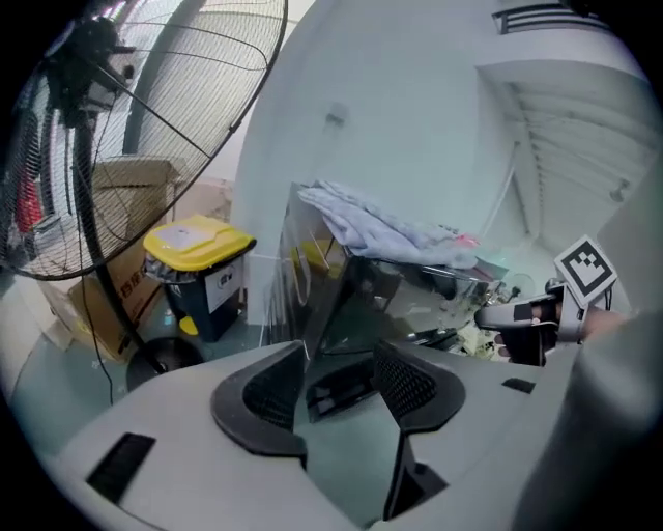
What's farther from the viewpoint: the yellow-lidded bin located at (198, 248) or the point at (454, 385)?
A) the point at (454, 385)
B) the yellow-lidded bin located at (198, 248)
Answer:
B) the yellow-lidded bin located at (198, 248)
